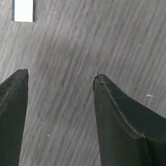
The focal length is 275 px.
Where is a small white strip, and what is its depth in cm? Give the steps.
Position in the image: (24, 1)
Edge pixels: (12, 1), (34, 1)
Size in the image = 34 - 12 = 22 px
Physical size ≈ 1.3 cm
Depth = focal length × physical size / size in the image = 275 × 1.3 / 22 = 16.2 cm
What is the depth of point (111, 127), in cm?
9.3
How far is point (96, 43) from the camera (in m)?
0.169
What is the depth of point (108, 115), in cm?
9.5
